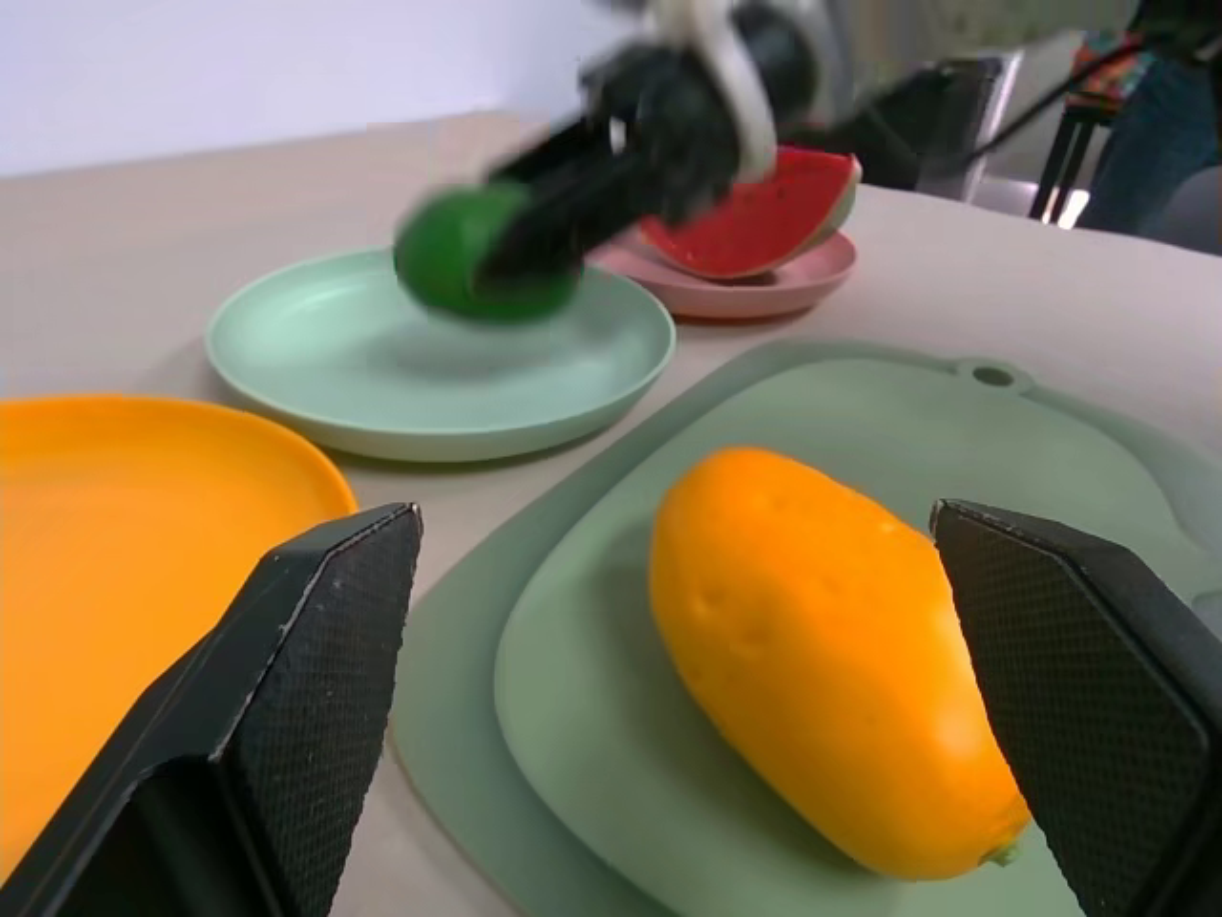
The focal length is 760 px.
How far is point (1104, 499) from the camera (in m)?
0.251
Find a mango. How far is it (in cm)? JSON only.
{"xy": [831, 660], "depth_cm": 13.5}
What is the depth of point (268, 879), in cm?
6.1
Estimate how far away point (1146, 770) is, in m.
0.062
